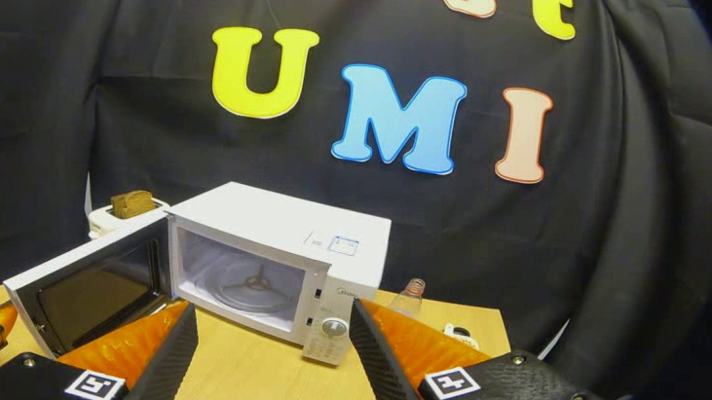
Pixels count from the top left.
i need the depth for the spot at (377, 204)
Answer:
Around 887 millimeters.
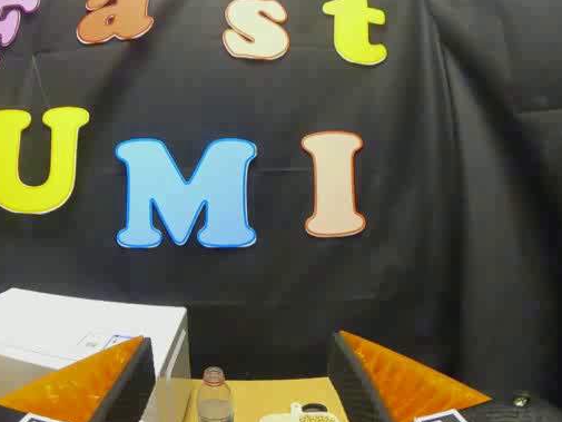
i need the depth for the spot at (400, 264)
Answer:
Around 934 millimeters.
